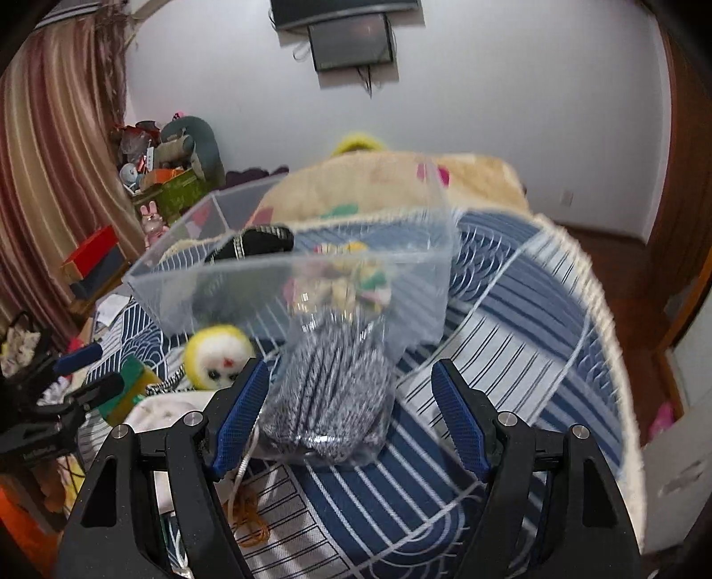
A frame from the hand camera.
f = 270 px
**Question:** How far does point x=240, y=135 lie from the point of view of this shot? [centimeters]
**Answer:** About 138.2 cm

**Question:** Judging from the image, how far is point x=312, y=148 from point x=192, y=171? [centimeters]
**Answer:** About 74.5 cm

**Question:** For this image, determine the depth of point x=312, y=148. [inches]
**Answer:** About 55.0 in

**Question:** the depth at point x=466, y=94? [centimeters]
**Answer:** About 101.0 cm

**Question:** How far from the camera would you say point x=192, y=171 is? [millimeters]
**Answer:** About 1350 mm

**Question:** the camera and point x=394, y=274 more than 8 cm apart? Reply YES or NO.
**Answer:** YES

